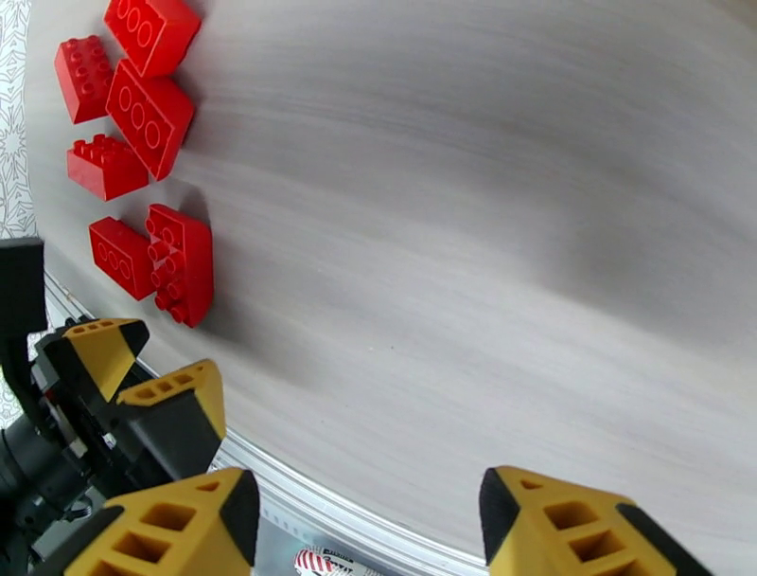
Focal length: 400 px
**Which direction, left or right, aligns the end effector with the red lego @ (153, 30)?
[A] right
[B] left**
[B] left

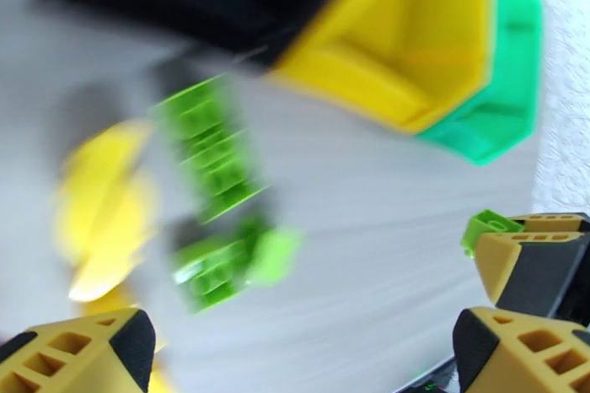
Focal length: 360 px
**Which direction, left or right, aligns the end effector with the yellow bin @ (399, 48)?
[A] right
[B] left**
[A] right

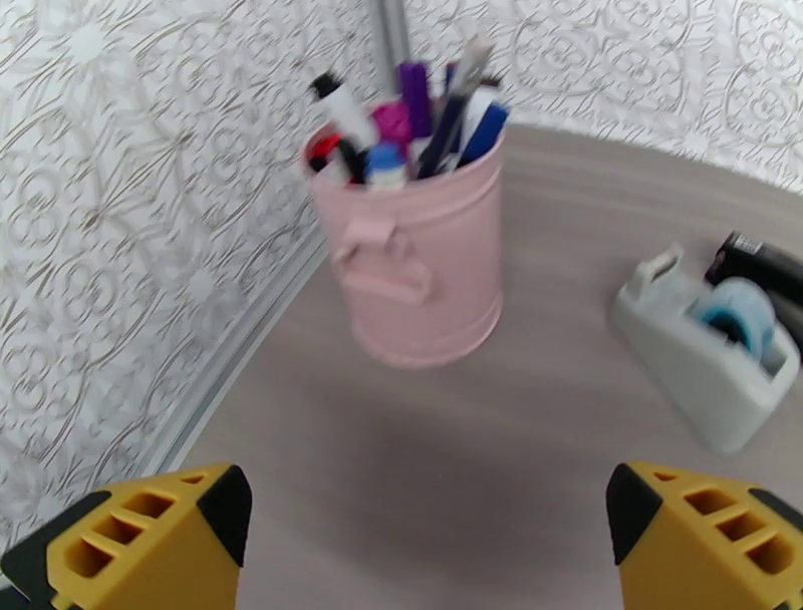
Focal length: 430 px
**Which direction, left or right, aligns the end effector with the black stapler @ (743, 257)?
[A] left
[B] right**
[B] right

